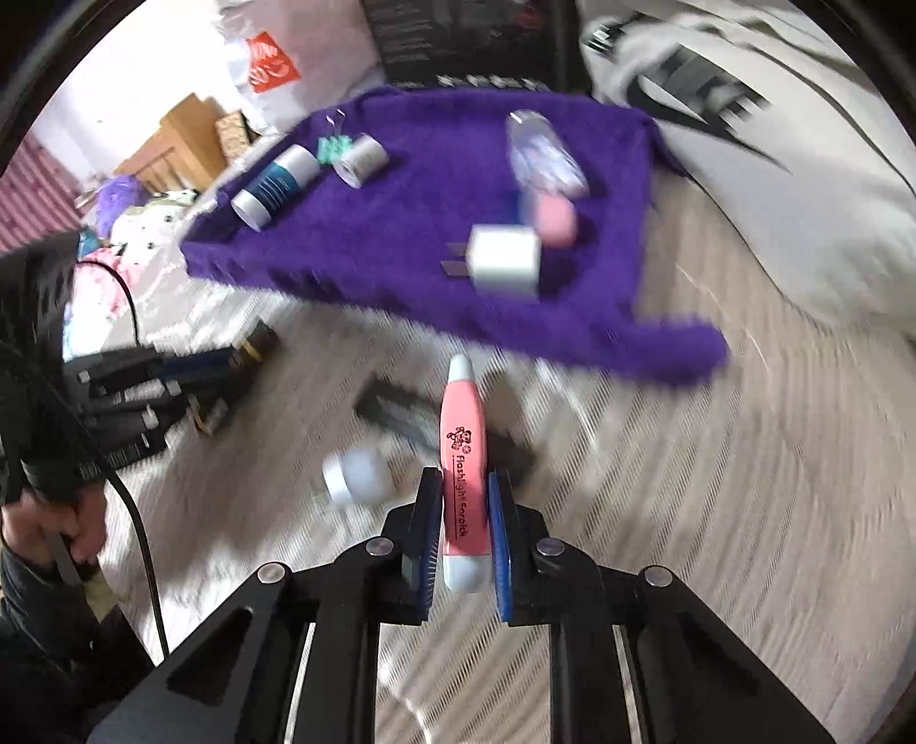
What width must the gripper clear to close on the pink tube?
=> 1.4 cm
